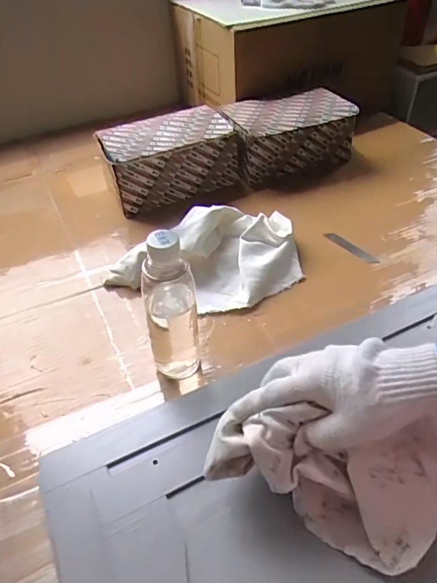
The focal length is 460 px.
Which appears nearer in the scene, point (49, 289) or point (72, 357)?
point (72, 357)

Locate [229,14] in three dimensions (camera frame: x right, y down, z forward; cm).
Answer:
(2.6, -66.6, 110.1)

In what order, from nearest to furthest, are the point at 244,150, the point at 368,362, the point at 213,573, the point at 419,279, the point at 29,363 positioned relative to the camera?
the point at 368,362, the point at 213,573, the point at 29,363, the point at 419,279, the point at 244,150

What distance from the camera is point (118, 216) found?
2.788ft

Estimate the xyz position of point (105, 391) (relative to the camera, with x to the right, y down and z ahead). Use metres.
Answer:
(-0.136, 0.120, 0.551)

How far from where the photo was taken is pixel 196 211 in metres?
0.747

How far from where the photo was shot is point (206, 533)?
1.327ft

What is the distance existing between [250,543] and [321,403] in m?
0.153

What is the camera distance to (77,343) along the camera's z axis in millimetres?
612

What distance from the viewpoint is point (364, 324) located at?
1.897 feet

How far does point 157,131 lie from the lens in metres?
0.866

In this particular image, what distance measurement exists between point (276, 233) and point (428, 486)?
17.39 inches

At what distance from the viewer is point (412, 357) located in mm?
346

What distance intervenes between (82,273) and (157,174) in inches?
8.94

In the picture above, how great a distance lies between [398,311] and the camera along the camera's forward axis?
592 mm

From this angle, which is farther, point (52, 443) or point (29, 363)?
point (29, 363)

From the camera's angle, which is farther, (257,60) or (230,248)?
(257,60)

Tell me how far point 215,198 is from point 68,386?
19.53 inches

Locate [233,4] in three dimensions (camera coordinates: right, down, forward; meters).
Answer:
(0.036, -0.682, 1.087)

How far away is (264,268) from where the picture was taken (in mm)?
666

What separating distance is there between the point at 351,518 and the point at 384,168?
0.734 meters

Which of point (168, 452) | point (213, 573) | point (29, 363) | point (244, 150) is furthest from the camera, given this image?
point (244, 150)

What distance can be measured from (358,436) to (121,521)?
0.219m
